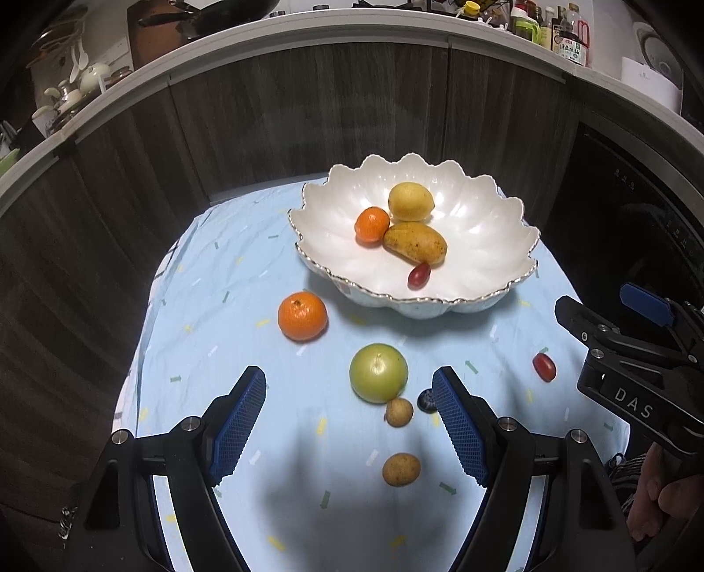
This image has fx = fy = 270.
Discarding the one that sits higher in the picture, which of the yellow-green fruit seen at <412, 203> or the small orange fruit seen at <302, 312> is kept?
the small orange fruit
Scanning the photo from the right edge inward, does the yellow-green fruit seen at <412, 203> show up later than the small orange fruit seen at <302, 312>?
no
If a wiper moved leftward across the whole photo, which would it pass later, the yellow-green fruit seen at <412, 203> or the small orange fruit seen at <302, 312>?
the small orange fruit
